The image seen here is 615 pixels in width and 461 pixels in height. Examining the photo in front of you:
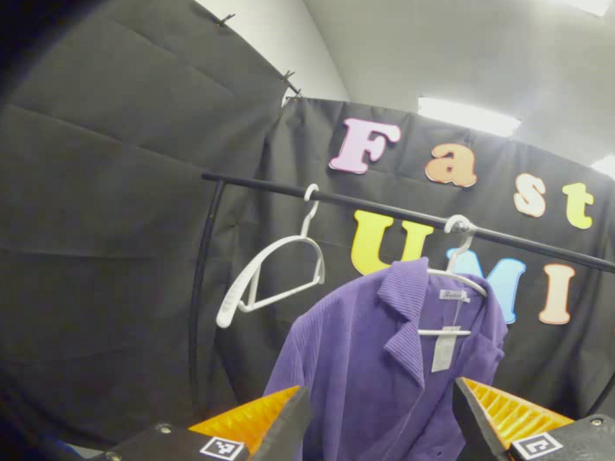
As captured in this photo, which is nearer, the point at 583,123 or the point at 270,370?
the point at 270,370

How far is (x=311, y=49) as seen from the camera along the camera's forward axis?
212.5 cm

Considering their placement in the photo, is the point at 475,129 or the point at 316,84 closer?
the point at 475,129

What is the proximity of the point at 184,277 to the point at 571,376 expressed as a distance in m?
1.71

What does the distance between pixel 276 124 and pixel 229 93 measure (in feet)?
1.19

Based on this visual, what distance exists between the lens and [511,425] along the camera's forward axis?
5.9 cm

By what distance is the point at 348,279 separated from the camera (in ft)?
3.71

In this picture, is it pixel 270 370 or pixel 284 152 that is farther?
pixel 284 152

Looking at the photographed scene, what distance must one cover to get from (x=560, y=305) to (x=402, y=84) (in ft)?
10.43

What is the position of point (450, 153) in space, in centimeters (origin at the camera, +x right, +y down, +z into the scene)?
(66.9, -43.9, 117.3)

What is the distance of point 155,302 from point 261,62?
4.465ft

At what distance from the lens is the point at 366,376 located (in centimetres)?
30.0

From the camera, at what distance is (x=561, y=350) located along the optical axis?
726mm

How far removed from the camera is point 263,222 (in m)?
1.23

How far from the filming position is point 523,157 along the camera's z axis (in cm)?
104.8

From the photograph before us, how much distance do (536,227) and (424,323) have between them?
40.90 inches

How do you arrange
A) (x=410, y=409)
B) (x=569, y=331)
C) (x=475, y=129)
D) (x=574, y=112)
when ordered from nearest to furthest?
1. (x=410, y=409)
2. (x=569, y=331)
3. (x=475, y=129)
4. (x=574, y=112)

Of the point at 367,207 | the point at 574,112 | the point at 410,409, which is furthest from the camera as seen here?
the point at 574,112

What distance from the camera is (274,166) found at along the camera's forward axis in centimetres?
130.0

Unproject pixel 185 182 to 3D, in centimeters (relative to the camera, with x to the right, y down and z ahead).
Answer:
(-49.0, -21.3, 101.2)

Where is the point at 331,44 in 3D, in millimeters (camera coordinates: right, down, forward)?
(100, -2345, 2446)

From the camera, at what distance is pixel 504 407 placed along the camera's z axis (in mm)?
75

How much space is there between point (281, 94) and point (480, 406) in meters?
1.70
